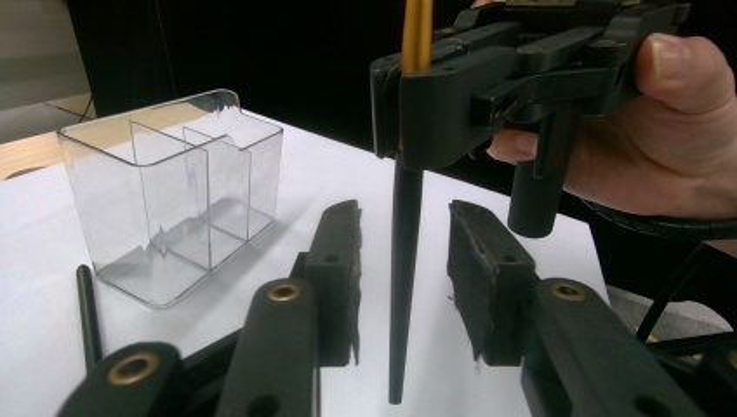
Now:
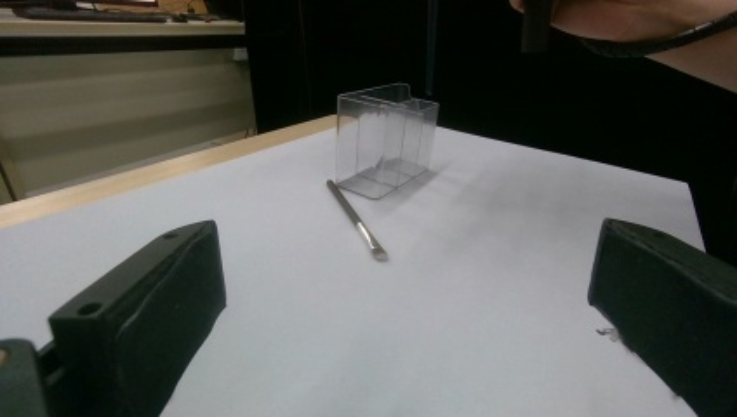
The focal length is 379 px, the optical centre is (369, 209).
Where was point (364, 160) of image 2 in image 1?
[131, 245]
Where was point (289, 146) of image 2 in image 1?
[47, 175]
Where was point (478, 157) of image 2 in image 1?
[353, 189]
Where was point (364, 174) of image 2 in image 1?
[135, 265]
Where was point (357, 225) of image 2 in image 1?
hidden
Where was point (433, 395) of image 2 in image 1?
out of view
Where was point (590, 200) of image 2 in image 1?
hidden
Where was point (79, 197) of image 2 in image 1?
out of view
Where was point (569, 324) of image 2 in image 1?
out of view
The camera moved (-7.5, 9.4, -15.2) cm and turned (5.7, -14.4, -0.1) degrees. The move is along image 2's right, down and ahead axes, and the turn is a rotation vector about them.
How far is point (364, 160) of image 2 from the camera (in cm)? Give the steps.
In image 1: (131, 245)
Lens distortion: small
Corrected for the turn = (131, 245) rotated by (-5.7, 14.4, 0.1) degrees = (246, 277)
Disparity in x = 246 - 364 = -118 px
Pixels from centre = 246 - 369 = -123 px
Depth = (focal length * move right - pixels from centre * move ahead) / disparity = (379 * (-7.5) - (-123) * (-15.2)) / (-118) = (-2842.5 - 1869.6) / (-118) = -4712.1 / (-118) = 39.9 cm
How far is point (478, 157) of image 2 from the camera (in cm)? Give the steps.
In image 1: (353, 189)
Lens distortion: small
Corrected for the turn = (353, 189) rotated by (-5.7, 14.4, 0.1) degrees = (450, 227)
Disparity in y = 227 - 157 = 70 px
Pixels from centre = 227 - 209 = 18 px
Depth = (focal length * move down - pixels from centre * move ahead) / disparity = (379 * 9.4 - 18 * (-15.2)) / 70 = (3562.6 - (-273.6)) / 70 = 3836.2 / 70 = 54.8 cm
